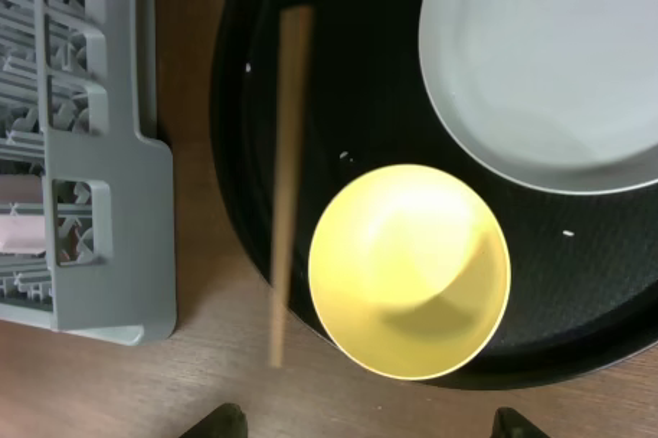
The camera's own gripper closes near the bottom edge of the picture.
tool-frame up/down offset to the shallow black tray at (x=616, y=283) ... 0.048 m down
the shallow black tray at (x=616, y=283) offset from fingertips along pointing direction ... 0.156 m
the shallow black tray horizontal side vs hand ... right
